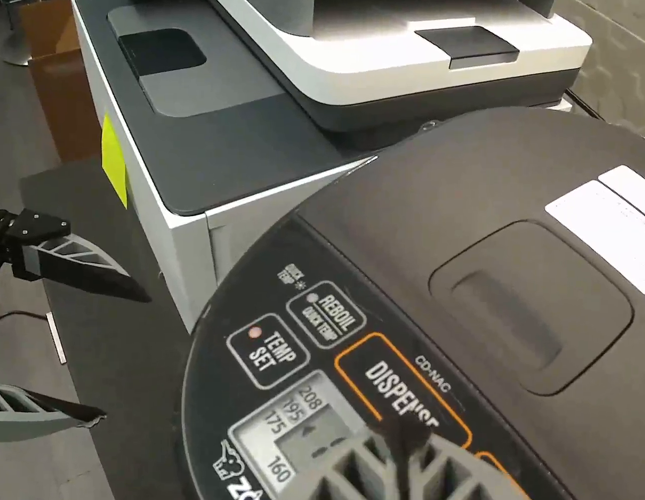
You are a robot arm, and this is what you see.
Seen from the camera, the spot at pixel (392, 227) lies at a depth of 0.179 m.
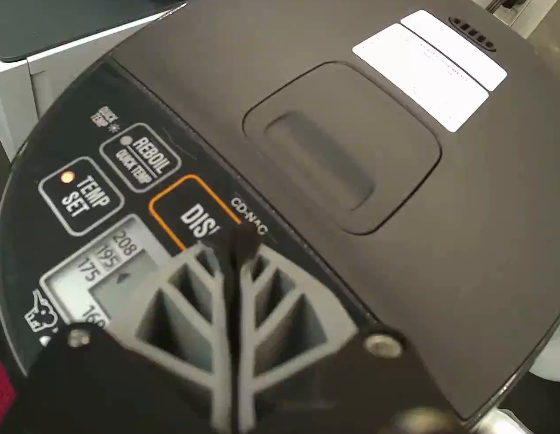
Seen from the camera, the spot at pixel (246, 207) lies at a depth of 0.129 m.
